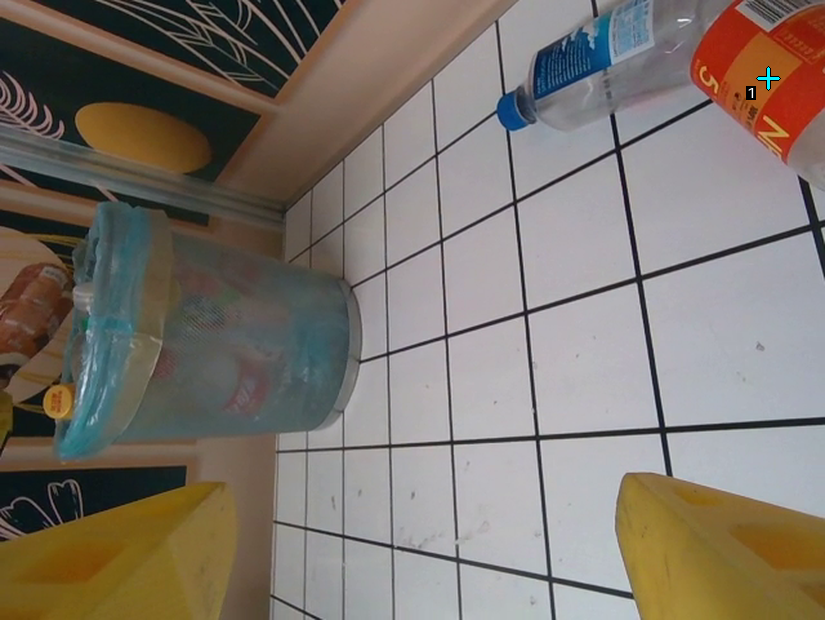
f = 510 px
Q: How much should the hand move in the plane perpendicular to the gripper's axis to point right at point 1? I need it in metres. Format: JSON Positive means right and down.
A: {"right_m": 0.167, "down_m": -0.066}
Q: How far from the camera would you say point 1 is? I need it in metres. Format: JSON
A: {"value_m": 0.241}
